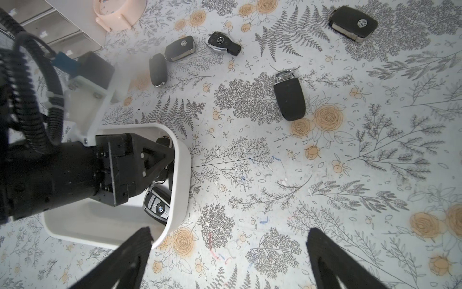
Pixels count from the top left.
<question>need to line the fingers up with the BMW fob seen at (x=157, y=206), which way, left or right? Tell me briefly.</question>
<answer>The BMW fob seen at (x=157, y=206)? left.</answer>
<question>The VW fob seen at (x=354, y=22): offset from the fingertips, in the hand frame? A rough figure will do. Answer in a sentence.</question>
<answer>The move is 0.19 meters right, 0.13 meters up and 0.24 meters forward.</answer>
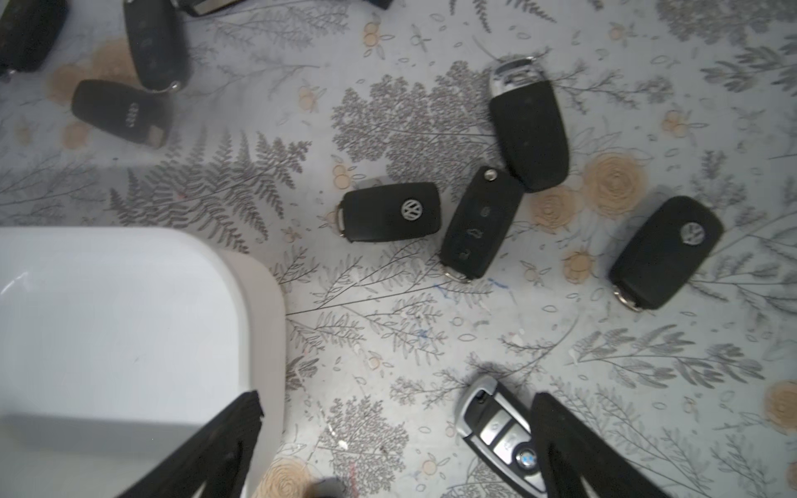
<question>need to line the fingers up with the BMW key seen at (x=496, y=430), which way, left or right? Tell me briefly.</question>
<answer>The BMW key seen at (x=496, y=430)? right.</answer>
